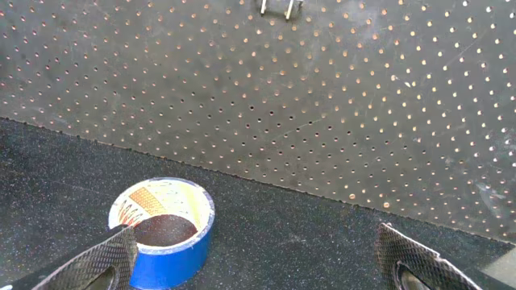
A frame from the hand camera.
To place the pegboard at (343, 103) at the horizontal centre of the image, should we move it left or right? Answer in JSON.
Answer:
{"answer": "left"}
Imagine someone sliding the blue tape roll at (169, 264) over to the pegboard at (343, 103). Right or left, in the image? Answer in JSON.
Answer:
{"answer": "right"}
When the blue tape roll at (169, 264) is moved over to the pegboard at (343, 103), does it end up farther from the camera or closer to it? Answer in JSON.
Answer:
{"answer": "farther"}
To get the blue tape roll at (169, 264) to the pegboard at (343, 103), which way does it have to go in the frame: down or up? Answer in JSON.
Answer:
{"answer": "up"}
